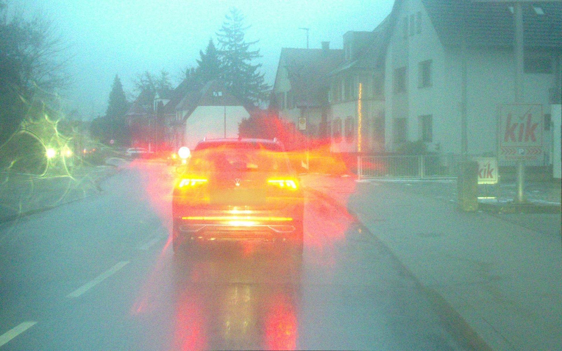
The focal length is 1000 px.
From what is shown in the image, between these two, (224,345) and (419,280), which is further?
(224,345)

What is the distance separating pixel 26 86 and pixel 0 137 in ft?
107

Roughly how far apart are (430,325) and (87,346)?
9.46 ft

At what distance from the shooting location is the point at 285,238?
1279 centimetres

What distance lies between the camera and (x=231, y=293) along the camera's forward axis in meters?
12.8

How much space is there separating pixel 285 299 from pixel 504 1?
11223 mm

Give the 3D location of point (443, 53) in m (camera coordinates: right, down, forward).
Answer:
(8.20, -5.89, 50.09)

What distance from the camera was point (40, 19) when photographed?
921 inches

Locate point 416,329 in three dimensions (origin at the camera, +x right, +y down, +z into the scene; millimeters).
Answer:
(1155, 1314, 8400)

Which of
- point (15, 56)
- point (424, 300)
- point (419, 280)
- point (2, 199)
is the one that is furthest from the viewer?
point (2, 199)

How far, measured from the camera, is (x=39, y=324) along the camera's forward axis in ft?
27.4

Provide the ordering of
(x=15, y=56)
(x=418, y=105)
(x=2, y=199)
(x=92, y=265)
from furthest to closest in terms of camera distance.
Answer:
(x=418, y=105)
(x=2, y=199)
(x=15, y=56)
(x=92, y=265)

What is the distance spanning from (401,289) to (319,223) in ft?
8.01

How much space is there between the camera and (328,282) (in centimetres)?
1150

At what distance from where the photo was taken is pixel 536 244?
14683mm

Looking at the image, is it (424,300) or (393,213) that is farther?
(393,213)

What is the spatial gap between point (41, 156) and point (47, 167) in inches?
128

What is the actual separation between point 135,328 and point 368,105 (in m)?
58.1

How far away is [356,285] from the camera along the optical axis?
11220 millimetres

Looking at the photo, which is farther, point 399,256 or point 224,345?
point 399,256

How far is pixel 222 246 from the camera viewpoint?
1279 centimetres

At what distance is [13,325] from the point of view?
803cm

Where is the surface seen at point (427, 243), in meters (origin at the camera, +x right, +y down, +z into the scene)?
(2.29, 1.10, 15.51)
